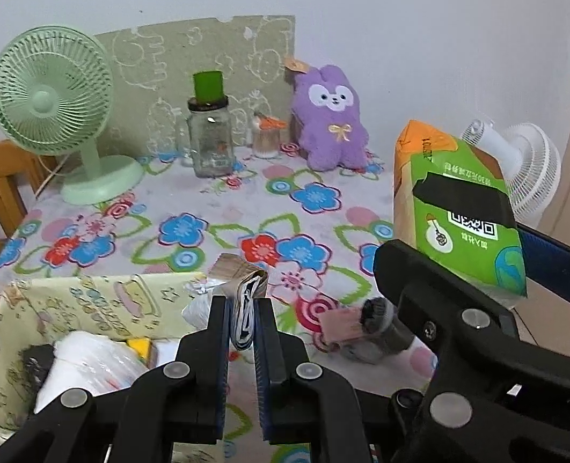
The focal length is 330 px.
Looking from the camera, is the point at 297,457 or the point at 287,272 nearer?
the point at 297,457

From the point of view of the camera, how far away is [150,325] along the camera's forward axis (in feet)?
0.893

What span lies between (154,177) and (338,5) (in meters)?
0.516

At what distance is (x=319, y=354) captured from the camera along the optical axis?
308mm

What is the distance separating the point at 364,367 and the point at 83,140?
1.646ft

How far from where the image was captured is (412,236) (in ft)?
0.328

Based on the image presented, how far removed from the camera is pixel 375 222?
48.4 cm

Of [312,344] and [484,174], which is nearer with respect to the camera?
[484,174]

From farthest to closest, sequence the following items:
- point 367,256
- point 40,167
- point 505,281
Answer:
point 40,167, point 367,256, point 505,281

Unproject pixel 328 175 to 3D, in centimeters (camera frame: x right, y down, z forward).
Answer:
(8.1, -10.1, 59.7)

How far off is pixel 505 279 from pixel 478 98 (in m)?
0.879

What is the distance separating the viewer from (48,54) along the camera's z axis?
31.6 centimetres

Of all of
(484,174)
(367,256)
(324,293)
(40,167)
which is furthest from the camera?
(40,167)

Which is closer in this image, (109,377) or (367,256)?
(109,377)

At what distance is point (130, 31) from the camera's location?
0.504m

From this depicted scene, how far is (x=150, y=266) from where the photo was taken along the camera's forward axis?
396mm

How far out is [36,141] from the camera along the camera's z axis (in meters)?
0.387

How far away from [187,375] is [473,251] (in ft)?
0.312

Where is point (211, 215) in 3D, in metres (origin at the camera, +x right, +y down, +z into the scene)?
(-0.111, -0.023, 0.488)

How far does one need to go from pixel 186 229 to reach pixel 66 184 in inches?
11.60

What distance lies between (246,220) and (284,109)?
1.044 feet

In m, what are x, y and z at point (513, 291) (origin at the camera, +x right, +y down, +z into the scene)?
(0.081, 0.021, 0.094)

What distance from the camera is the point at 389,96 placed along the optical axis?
0.701 metres
